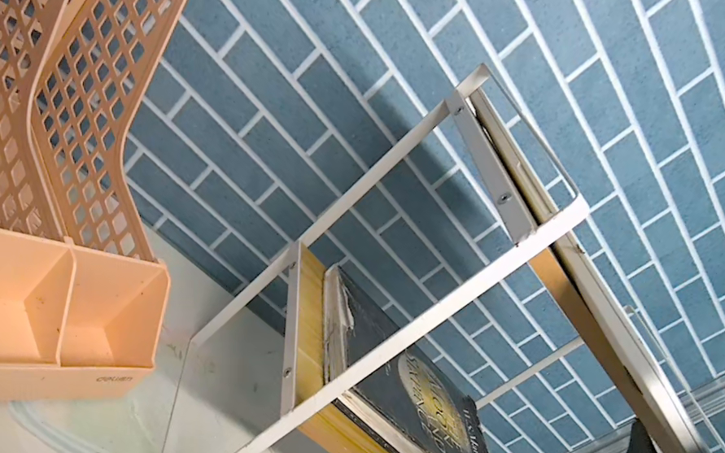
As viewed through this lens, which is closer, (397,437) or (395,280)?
(397,437)

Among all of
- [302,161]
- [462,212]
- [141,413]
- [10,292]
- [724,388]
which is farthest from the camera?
[724,388]

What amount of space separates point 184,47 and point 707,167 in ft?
1.967

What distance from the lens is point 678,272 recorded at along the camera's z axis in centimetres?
76.9

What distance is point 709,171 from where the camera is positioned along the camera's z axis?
69.5cm

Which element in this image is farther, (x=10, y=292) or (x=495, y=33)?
(x=495, y=33)

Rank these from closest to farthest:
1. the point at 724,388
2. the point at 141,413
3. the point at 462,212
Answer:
the point at 141,413 < the point at 462,212 < the point at 724,388

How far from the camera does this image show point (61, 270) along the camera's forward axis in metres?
0.361

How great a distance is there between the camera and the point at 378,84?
23.87 inches

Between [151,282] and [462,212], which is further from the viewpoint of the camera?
[462,212]

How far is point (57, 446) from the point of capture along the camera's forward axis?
36.3cm

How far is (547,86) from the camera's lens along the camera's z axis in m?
0.626

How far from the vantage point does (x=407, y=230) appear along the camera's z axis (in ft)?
2.274

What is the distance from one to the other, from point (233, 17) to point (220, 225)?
212 mm

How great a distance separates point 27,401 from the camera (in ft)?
1.204

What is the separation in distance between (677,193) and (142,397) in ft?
2.128

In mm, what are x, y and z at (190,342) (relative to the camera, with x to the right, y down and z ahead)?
(-182, 116, 555)

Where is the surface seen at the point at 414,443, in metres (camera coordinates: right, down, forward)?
(0.040, 0.158, 0.402)

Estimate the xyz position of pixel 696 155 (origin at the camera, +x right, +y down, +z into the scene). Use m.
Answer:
(0.383, -0.067, 0.683)

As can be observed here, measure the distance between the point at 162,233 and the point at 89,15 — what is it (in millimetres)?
227

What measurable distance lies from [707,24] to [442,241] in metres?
0.326

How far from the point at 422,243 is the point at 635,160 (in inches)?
10.12

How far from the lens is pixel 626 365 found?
301 mm
